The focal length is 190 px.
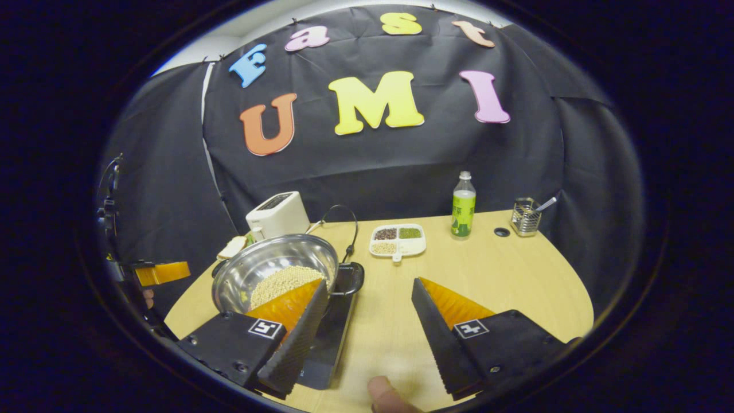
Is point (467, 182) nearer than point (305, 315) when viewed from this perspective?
No

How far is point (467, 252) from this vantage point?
43.2 centimetres

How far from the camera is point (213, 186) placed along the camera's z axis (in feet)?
2.216

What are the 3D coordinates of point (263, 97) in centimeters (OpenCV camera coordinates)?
(-46.2, -56.5, 56.5)

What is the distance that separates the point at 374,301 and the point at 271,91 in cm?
93.9

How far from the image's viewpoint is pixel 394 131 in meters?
0.657

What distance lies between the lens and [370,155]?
0.706m

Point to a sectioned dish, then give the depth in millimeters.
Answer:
[397,240], 523 millimeters

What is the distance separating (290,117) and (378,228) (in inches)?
24.70

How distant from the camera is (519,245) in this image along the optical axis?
1.285ft

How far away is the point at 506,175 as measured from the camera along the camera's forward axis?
641 millimetres

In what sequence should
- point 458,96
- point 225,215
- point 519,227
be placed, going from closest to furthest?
point 519,227 → point 458,96 → point 225,215

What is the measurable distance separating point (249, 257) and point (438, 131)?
0.772 m

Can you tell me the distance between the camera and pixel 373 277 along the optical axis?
40.9 centimetres

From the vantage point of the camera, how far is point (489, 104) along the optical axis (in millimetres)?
516

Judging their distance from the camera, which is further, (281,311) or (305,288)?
(305,288)

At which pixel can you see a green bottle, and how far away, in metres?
[463,205], 0.439 metres

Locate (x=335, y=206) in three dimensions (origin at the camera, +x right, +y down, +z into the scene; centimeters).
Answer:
(-14.0, -2.4, 77.7)

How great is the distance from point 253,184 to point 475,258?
931 mm
